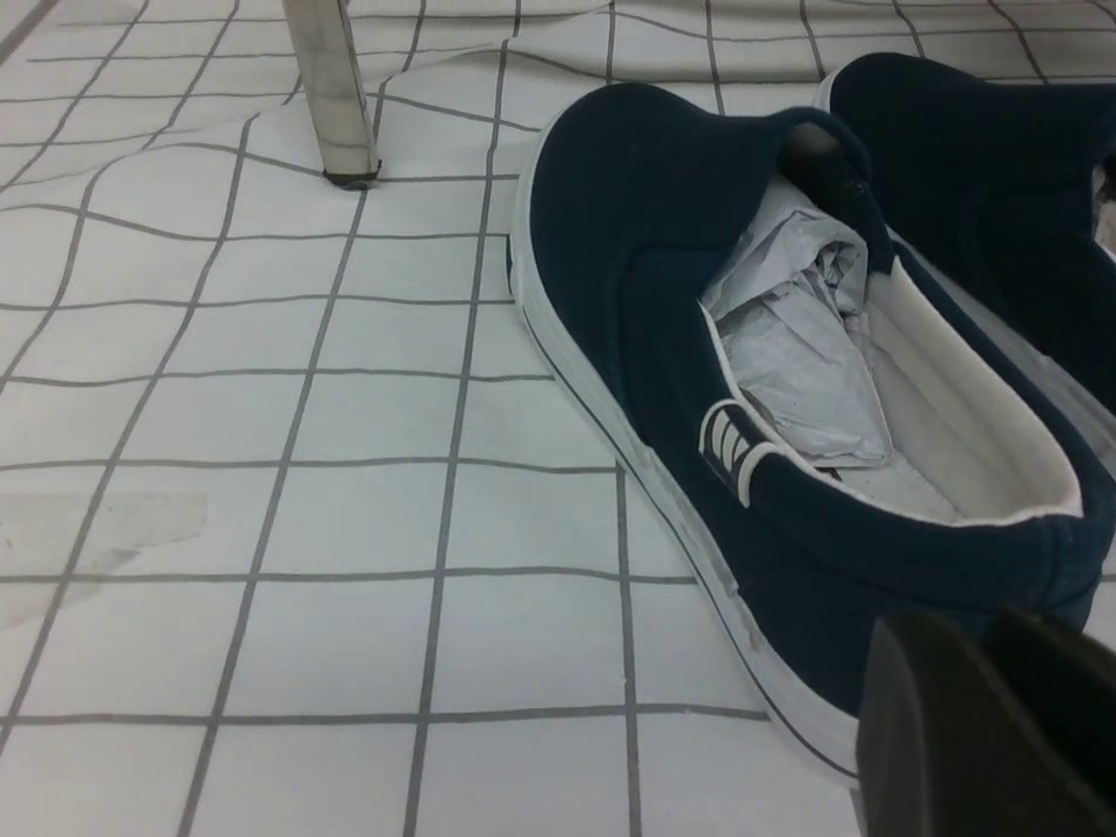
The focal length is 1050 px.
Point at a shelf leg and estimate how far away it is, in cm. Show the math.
Position in the image: (334, 92)
Edges: (306, 99), (362, 86)
Apparent span = sqrt((362 - 306)^2 + (99 - 86)^2) = 57 px
Real span ≈ 2.1 cm
Distance = focal length * real span / apparent span = 1050 * 2.1 / 57 = 38.7 cm
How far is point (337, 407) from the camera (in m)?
0.314
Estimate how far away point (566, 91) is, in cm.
45.1
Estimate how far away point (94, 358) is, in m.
0.332
